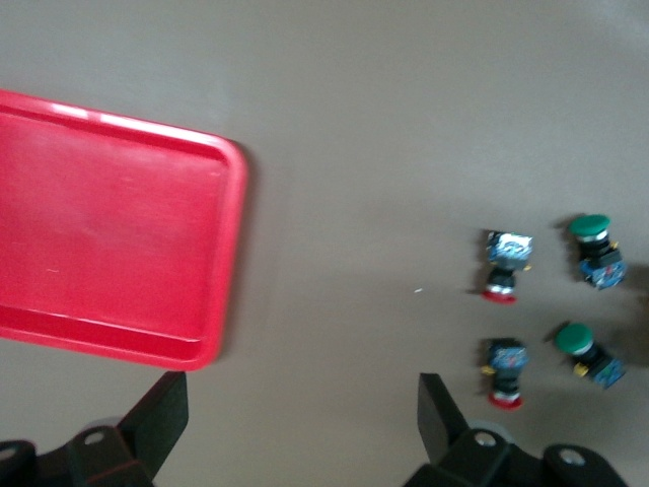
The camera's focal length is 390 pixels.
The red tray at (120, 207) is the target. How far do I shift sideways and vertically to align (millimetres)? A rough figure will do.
left 221, then up 83
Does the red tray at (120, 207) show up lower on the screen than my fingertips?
no
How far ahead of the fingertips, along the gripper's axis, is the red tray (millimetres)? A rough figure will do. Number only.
278
